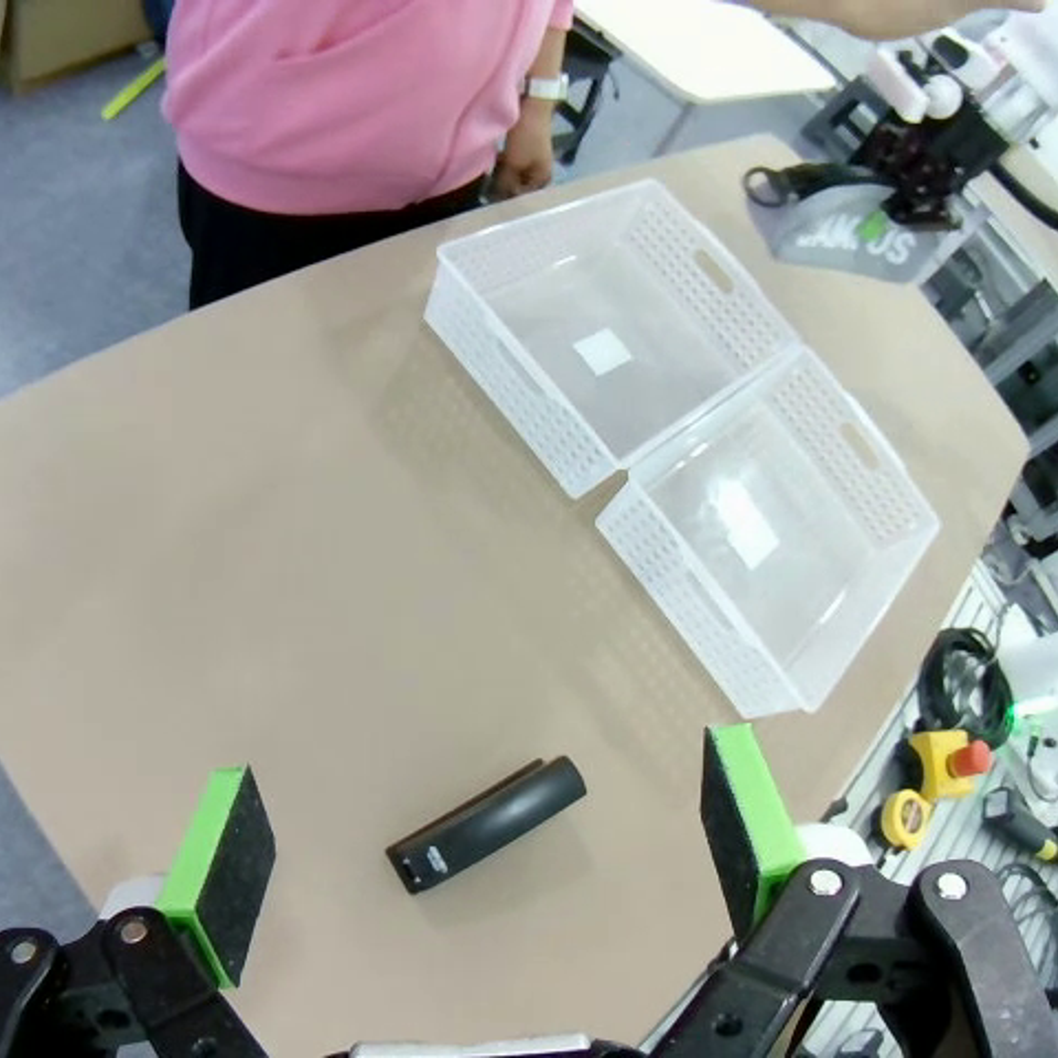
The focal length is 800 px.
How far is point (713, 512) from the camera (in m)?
0.640
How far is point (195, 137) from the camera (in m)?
0.660
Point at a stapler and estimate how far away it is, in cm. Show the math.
Pixel: (486, 823)
Edge pixels: (473, 798), (503, 848)
Apparent size = √((503 − 473)² + (848 − 798)²) = 58 px
Physical size ≈ 3.4 cm
Distance = focal length × physical size / apparent size = 800 × 3.4 / 58 = 46.9 cm
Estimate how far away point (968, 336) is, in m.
2.319
